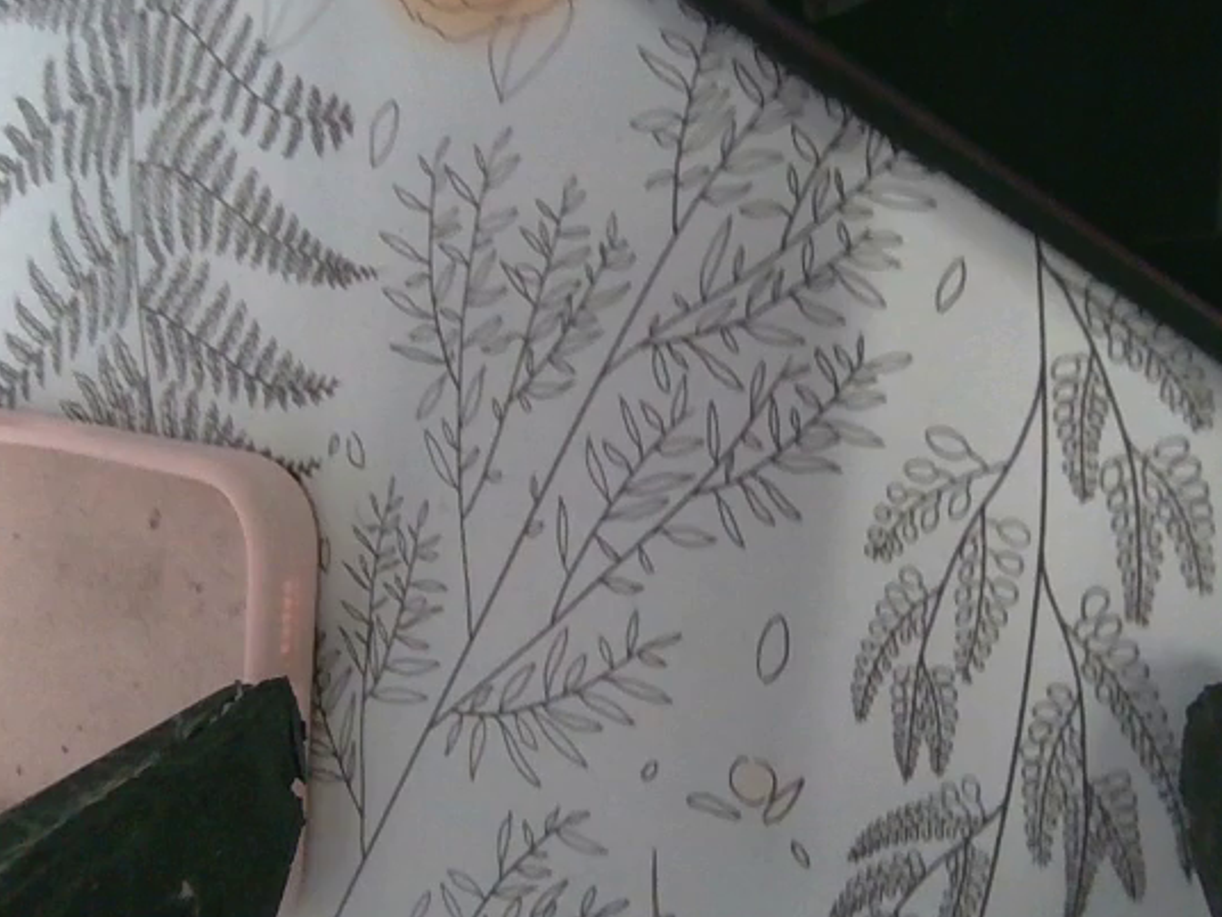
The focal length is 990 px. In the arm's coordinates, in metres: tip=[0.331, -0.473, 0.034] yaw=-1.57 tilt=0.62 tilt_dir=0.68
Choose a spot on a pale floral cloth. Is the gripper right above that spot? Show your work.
Pale floral cloth: at (662, 404)
Going straight down, the gripper lands at: (817, 679)
Gap right in the picture ≈ -0.020 m
Gap up in the picture ≈ 0.033 m
Picture right, in the arm's axes = (cos(yaw), sin(yaw)) = (cos(-1.57), sin(-1.57)) = (0.001, -1.000)
Picture up, in the arm's axes = (-sin(yaw), cos(yaw)) = (1.000, 0.001)
Move = gap right * picture right + gap up * picture up = -0.020 * (0.001, -1.000) + 0.033 * (1.000, 0.001) = (0.033, 0.020) m
Target = tip + move = (0.331, -0.473) + (0.033, 0.020) = (0.364, -0.453) m
Distance to move = sqrt(0.033^2 + 0.020^2) = 0.039 m
Lined up (within 0.02 m)? 0.039 >= 0.02, so no
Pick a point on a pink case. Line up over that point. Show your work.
Pink case: at (3, 610)
Going straight down, the gripper lands at: (817, 679)
Gap right in the picture ≈ -0.150 m
Gap up in the picture ≈ -0.002 m
Picture right, in the arm's axes = (cos(yaw), sin(yaw)) = (cos(-1.57), sin(-1.57)) = (0.001, -1.000)
Picture up, in the arm's axes = (-sin(yaw), cos(yaw)) = (1.000, 0.001)
Move = gap right * picture right + gap up * picture up = -0.150 * (0.001, -1.000) + (-0.002) * (1.000, 0.001) = (-0.002, 0.150) m
Target = tip + move = (0.331, -0.473) + (-0.002, 0.150) = (0.329, -0.323) m
Distance to move = sqrt((-0.002)^2 + 0.150^2) = 0.150 m
Lined up before the move (within 0.02 m)? 0.150 >= 0.02, so no
